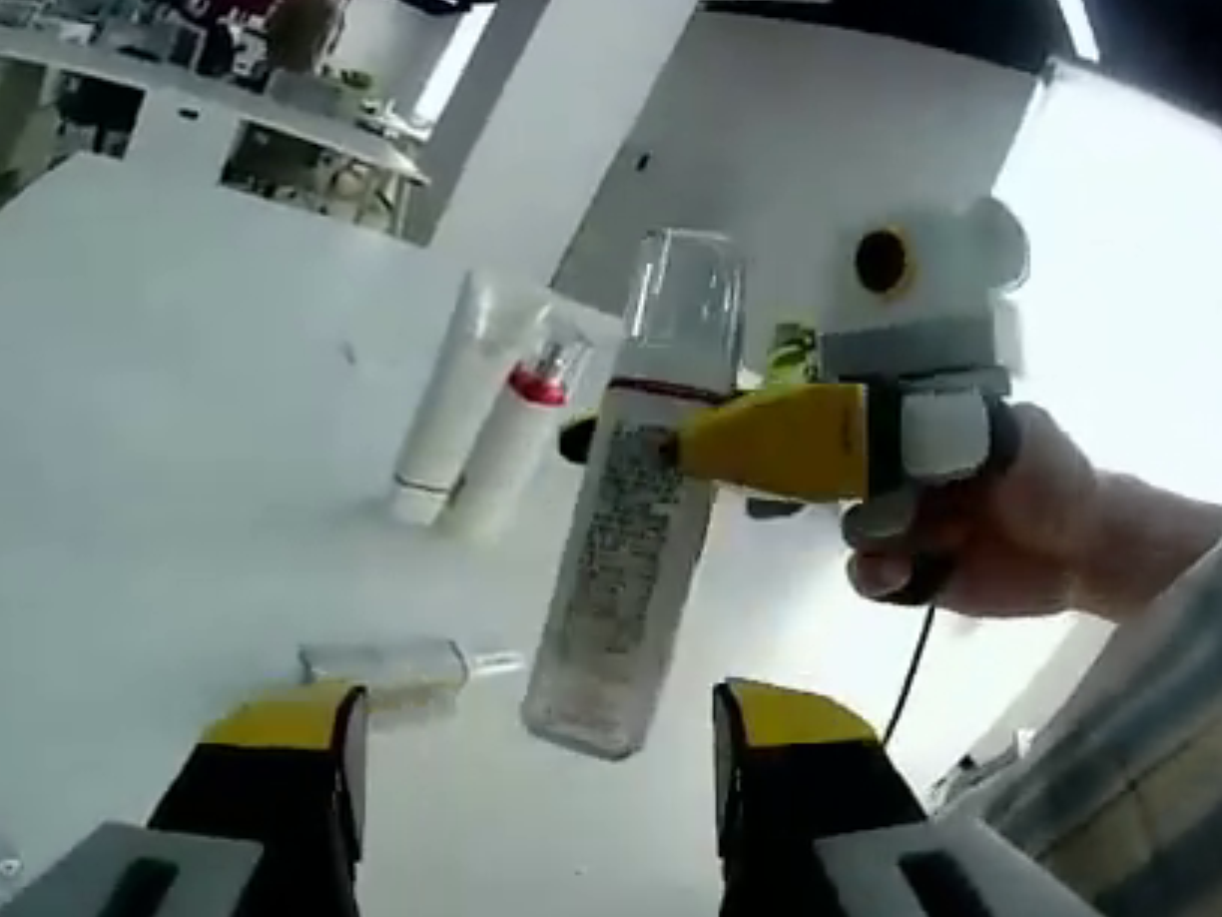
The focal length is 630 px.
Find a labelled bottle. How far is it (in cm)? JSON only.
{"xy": [639, 522], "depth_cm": 12.7}
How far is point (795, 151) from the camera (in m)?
2.784
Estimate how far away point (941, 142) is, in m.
2.193
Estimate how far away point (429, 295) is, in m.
0.938
